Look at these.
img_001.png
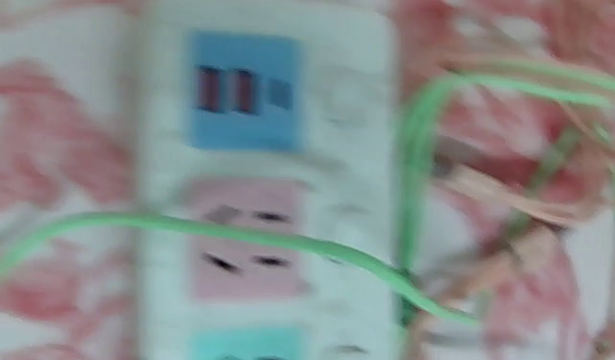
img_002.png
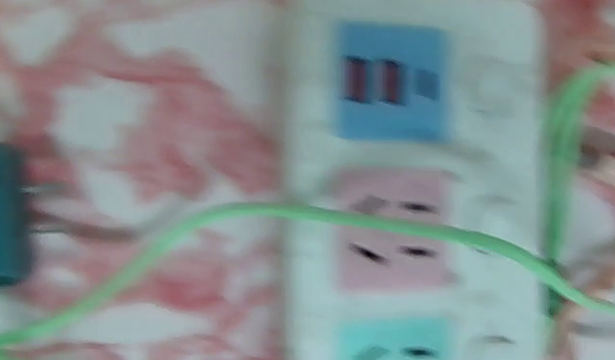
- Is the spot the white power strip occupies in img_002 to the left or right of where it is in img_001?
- right
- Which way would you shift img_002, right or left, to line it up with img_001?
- left
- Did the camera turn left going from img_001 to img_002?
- yes
